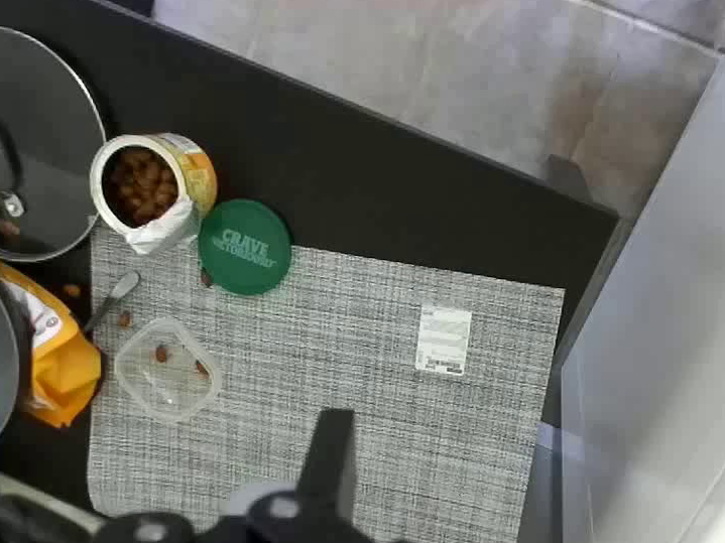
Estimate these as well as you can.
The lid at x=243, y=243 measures 8.6 cm across.
